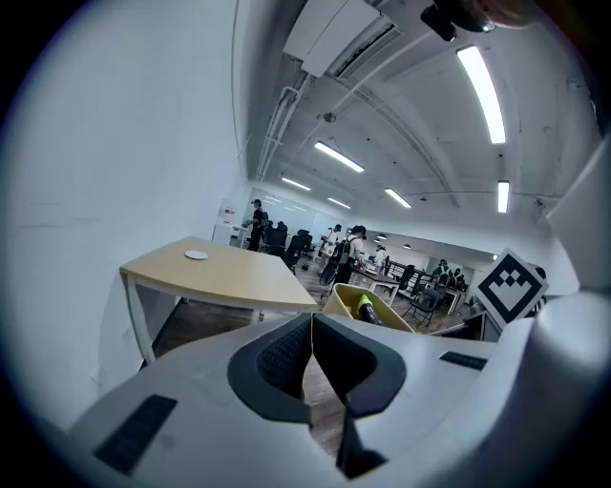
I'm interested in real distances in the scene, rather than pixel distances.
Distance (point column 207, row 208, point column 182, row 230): 26 inches
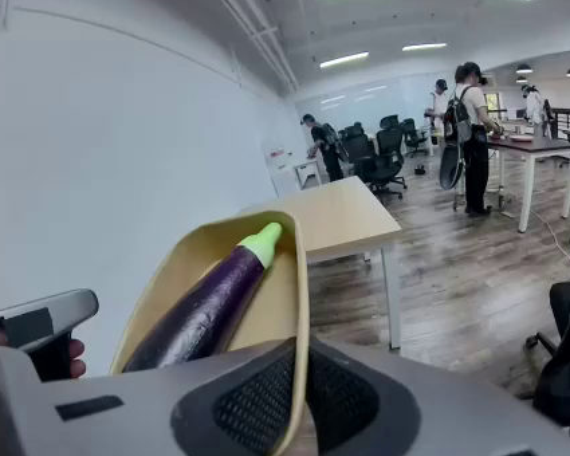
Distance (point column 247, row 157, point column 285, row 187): 30 inches
